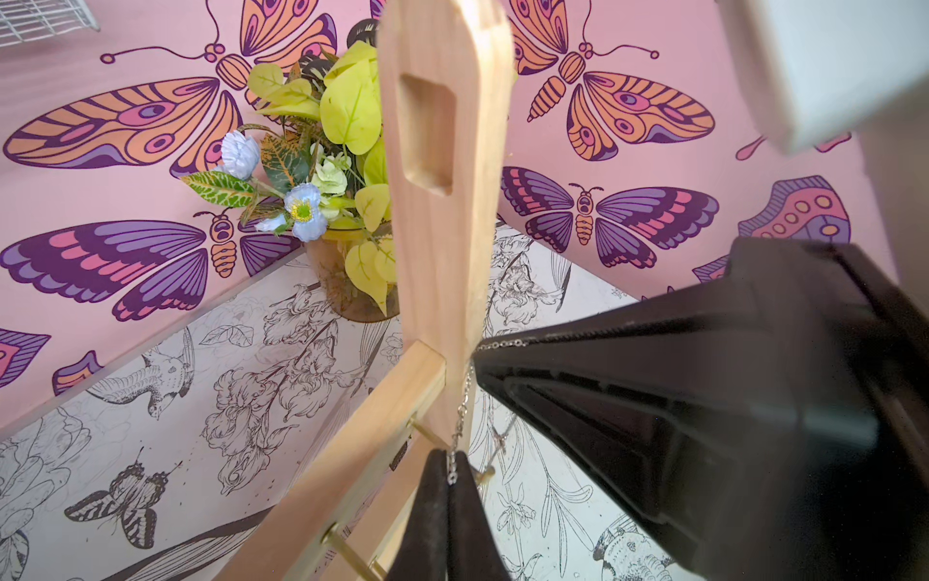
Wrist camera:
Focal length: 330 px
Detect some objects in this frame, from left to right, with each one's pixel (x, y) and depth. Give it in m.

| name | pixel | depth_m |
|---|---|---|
| artificial flower plant | [323, 175] | 0.350 |
| brown glass vase | [326, 257] | 0.379 |
| wooden stand | [446, 66] | 0.059 |

